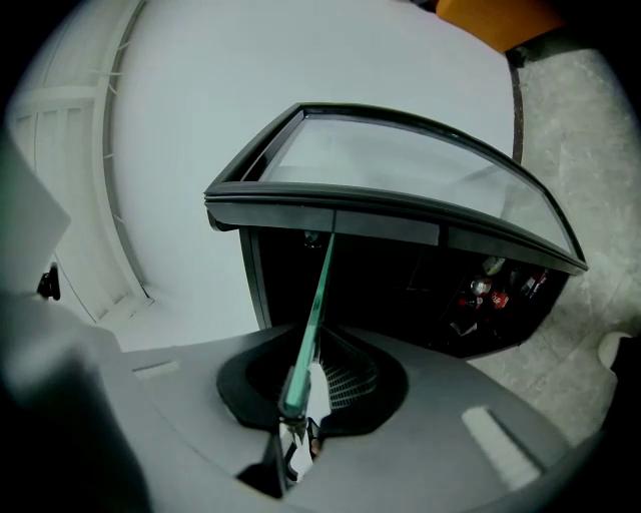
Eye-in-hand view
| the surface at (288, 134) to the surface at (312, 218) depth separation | 10cm |
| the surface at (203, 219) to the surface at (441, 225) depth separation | 50cm |
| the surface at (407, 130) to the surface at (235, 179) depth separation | 14cm |
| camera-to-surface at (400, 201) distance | 11cm |
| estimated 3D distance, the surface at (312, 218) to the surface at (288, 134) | 21cm |
